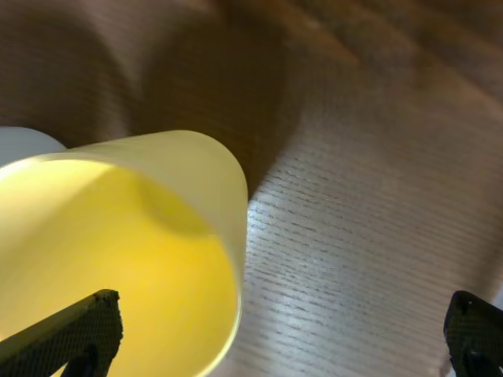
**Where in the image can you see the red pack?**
No red pack visible.

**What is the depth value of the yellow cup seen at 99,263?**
5.1 inches.

